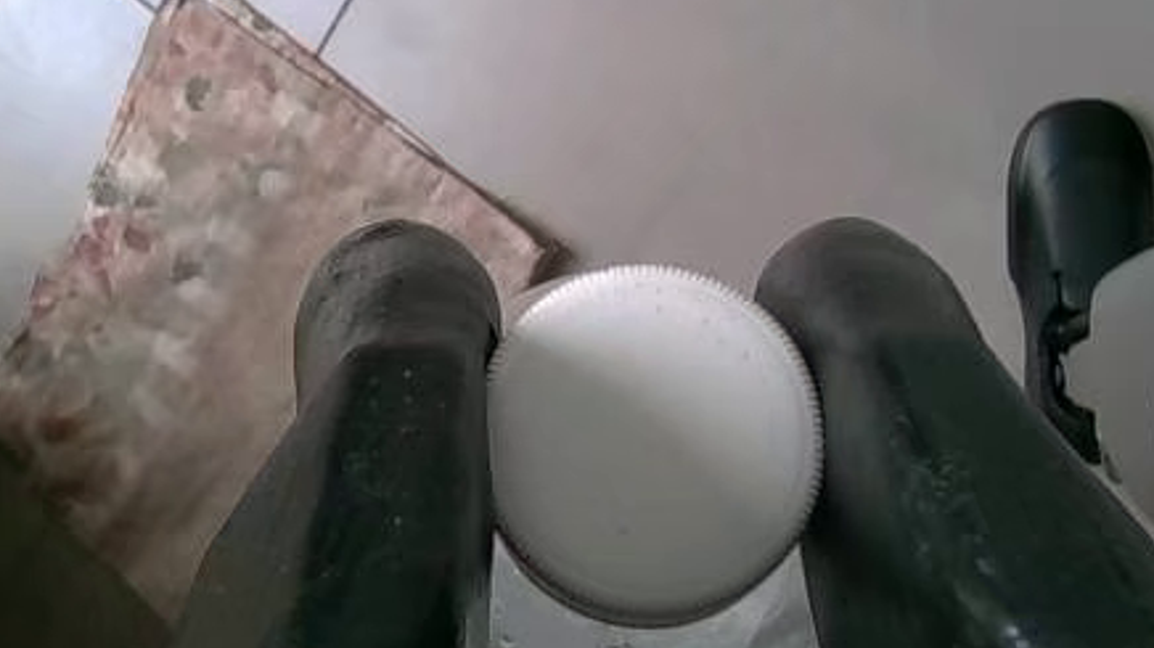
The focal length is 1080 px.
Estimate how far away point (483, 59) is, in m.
0.67
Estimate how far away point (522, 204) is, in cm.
68.0
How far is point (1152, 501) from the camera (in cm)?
33.3
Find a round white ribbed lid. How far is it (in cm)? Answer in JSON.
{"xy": [652, 416], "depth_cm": 8.0}
